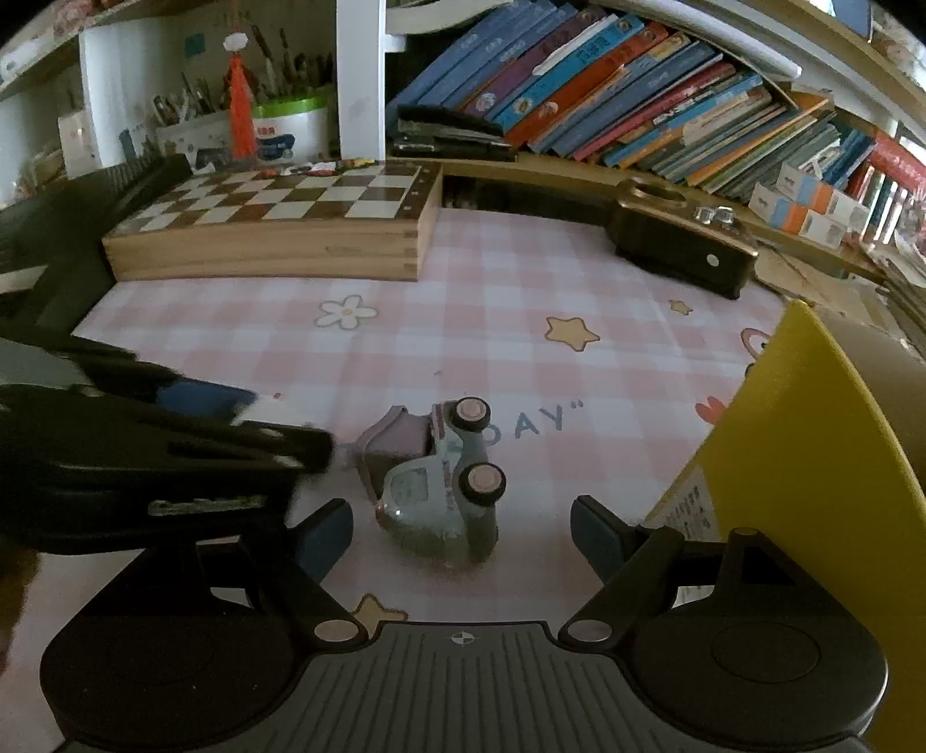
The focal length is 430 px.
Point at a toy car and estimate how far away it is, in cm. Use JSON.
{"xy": [432, 482], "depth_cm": 13.8}
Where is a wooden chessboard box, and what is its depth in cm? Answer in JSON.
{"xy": [364, 223], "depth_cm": 25.8}
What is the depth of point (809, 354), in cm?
8.4
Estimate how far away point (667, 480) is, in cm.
19.0
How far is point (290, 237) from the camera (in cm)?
26.3
